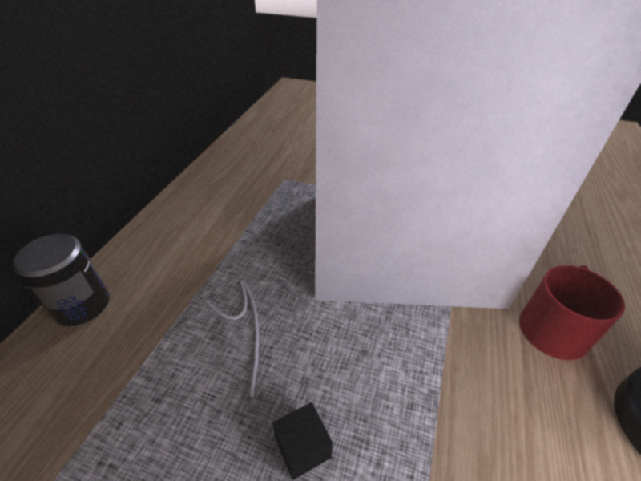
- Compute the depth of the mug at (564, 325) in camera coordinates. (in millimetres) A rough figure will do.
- 452mm
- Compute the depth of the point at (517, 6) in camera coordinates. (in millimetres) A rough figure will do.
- 292mm
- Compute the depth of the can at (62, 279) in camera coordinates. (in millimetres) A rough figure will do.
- 457mm
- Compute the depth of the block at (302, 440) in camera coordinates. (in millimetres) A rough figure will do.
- 369mm
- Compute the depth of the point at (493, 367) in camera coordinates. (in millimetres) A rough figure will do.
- 478mm
